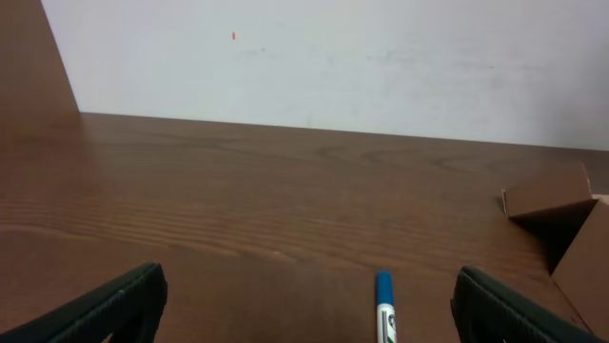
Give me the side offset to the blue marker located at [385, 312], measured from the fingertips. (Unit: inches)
2.6 in to the right.
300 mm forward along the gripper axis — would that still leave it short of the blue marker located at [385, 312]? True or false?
False.
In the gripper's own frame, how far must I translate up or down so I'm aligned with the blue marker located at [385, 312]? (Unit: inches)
5.8 in down.
